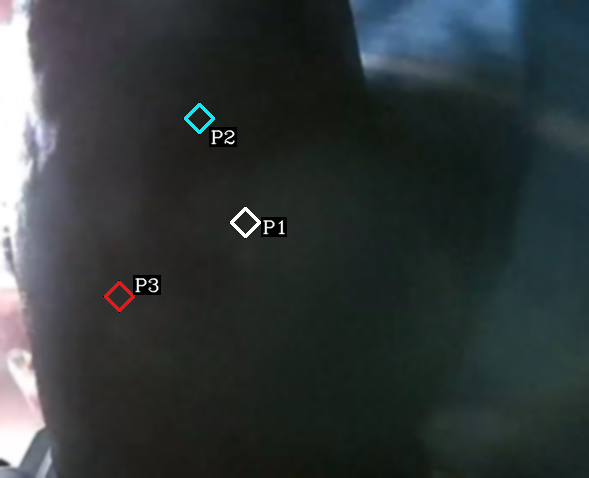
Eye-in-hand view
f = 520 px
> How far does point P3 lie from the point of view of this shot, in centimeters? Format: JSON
{"result_cm": 7.8}
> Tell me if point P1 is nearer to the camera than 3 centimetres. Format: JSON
{"result": false}
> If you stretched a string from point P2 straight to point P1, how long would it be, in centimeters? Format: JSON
{"result_cm": 1.8}
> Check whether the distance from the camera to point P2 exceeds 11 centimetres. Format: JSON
{"result": false}
